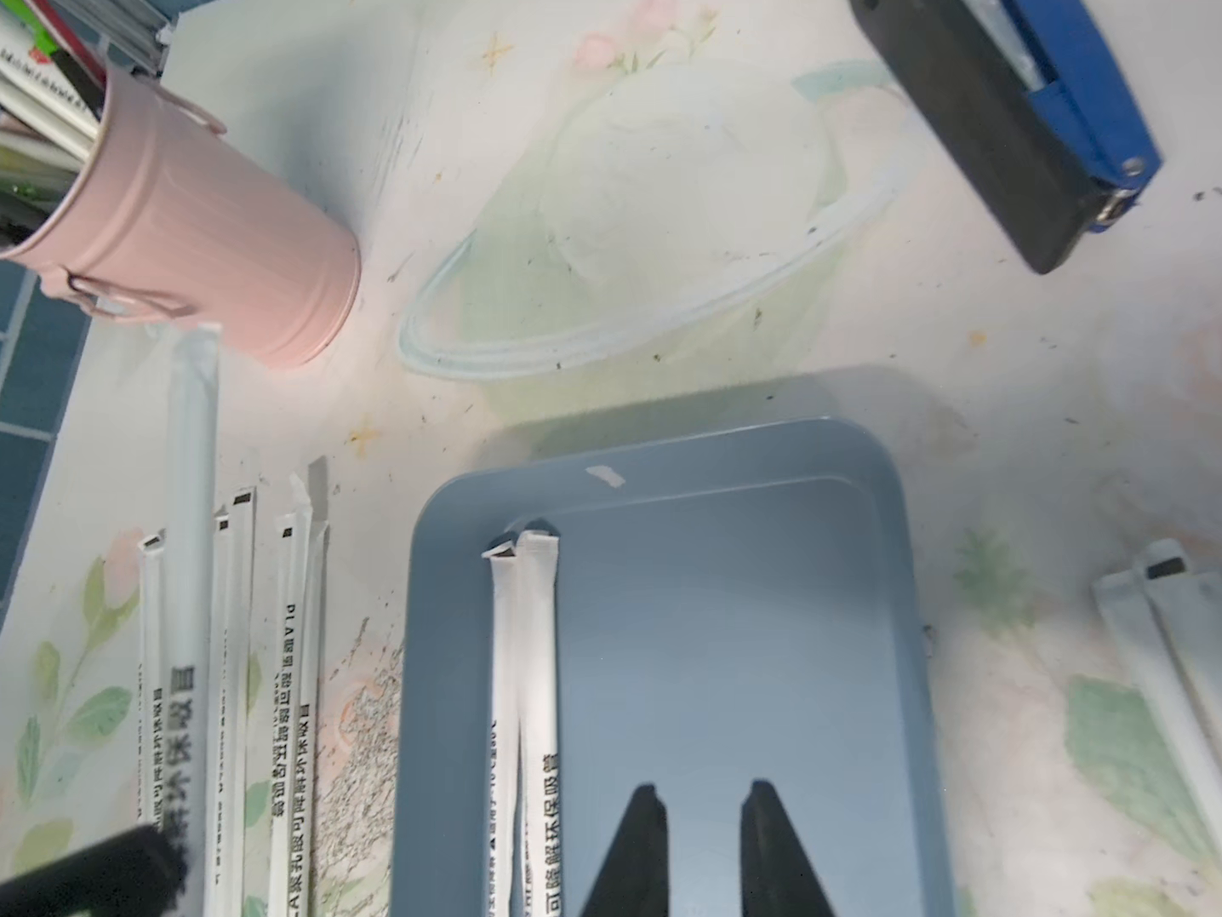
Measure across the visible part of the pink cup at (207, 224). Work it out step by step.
Physical size ≈ 8.7 cm
Edges: (144, 321), (249, 161)
Size in the image = √((249 - 144)² + (321 - 161)²) = 191 px
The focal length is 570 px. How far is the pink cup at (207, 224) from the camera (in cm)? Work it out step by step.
Distance from the camera = focal length × physical size / size in the image = 570 × 8.7 / 191 = 26.0 cm
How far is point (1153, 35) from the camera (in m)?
0.217
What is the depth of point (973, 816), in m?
0.187
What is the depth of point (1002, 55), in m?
0.207
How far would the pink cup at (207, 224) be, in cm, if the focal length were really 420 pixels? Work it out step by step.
Distance from the camera = focal length × physical size / size in the image = 420 × 8.7 / 191 = 19.1 cm
